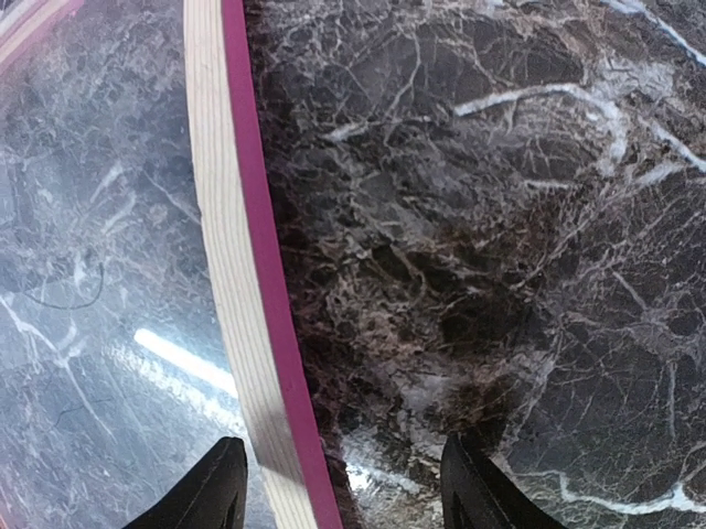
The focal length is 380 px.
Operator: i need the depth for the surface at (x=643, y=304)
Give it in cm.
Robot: 9.1
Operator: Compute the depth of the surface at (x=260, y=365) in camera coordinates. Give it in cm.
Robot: 10.3
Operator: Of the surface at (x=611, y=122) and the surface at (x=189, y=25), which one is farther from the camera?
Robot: surface at (x=189, y=25)
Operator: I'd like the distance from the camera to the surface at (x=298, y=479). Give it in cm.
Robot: 10.1
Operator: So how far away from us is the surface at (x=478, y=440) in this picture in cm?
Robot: 10.5
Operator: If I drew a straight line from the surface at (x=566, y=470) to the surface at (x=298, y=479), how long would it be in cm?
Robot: 8.8
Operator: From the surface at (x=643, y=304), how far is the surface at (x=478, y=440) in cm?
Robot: 6.8
